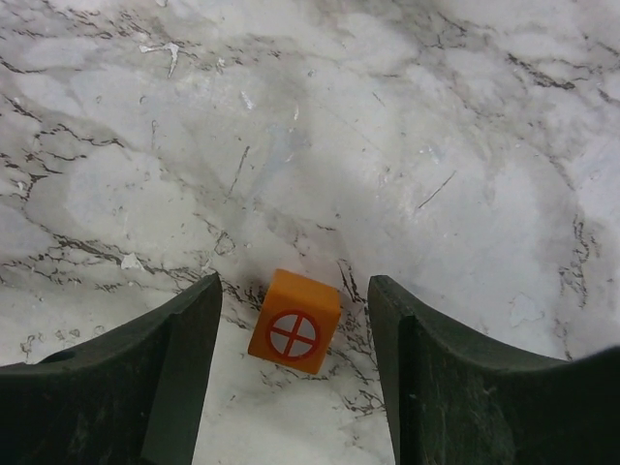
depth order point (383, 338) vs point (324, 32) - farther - point (324, 32)
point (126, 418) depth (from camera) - 7.2 cm
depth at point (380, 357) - 13.5 cm
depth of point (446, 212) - 16.3 cm
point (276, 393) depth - 18.0 cm
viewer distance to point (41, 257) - 16.9 cm
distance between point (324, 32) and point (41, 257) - 15.6 cm
